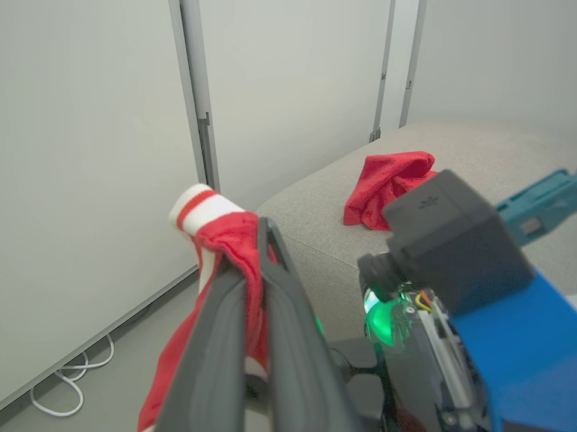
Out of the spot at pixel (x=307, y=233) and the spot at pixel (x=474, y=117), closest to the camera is the spot at pixel (x=307, y=233).
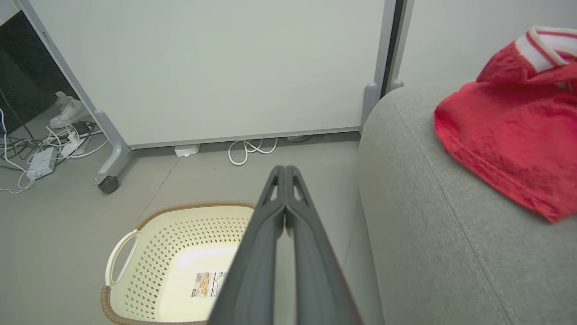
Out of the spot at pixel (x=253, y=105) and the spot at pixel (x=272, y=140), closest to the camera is the spot at pixel (x=253, y=105).
